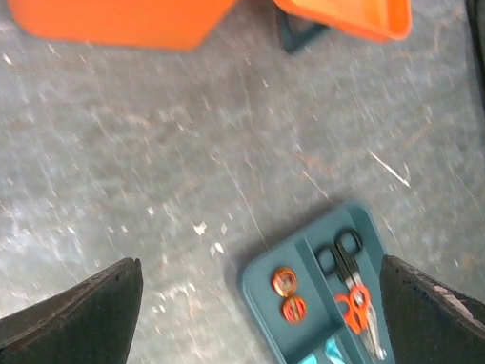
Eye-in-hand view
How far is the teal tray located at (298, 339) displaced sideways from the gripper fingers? 3.6 cm to the right
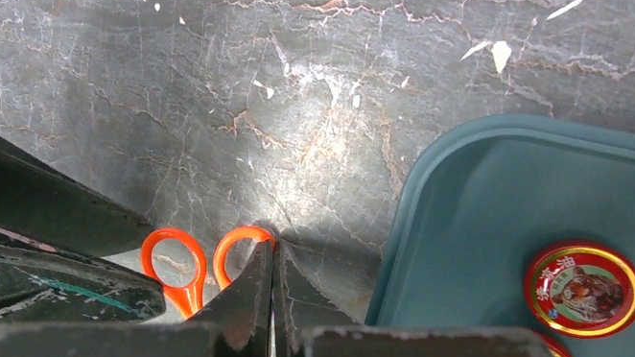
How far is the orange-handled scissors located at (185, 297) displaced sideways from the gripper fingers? 3.7 cm to the left
